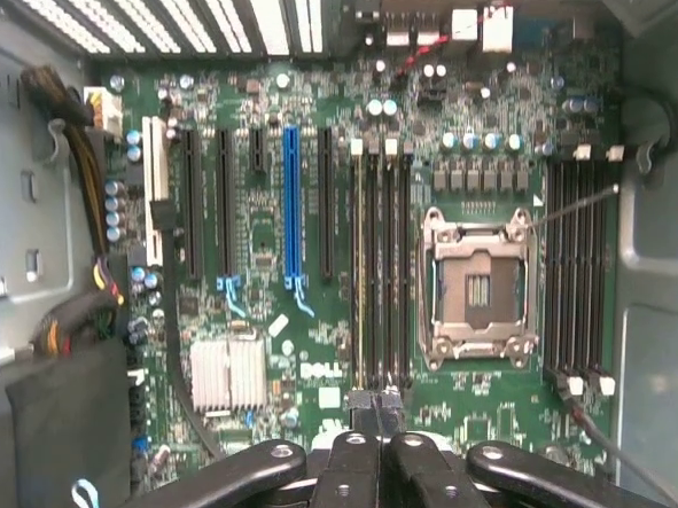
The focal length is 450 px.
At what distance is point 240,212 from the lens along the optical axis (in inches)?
11.22

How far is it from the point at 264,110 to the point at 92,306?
0.493 feet

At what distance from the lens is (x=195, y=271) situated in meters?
0.276

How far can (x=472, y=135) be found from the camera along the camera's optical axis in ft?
0.913

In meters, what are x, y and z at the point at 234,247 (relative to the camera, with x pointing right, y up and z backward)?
(-0.065, 0.004, -0.281)

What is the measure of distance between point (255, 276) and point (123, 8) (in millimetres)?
157

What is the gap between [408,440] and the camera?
0.110 metres

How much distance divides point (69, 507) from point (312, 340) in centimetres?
15.0

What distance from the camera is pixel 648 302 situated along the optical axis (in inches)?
10.42

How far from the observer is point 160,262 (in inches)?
10.64

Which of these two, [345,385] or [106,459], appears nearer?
[106,459]

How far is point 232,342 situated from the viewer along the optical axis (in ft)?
0.926

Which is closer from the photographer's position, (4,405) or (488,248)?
(4,405)

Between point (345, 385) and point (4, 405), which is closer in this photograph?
point (4, 405)

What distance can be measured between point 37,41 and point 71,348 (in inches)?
6.17

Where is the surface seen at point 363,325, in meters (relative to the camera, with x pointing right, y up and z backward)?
(0.015, -0.045, -0.285)

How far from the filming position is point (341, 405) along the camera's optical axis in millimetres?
290
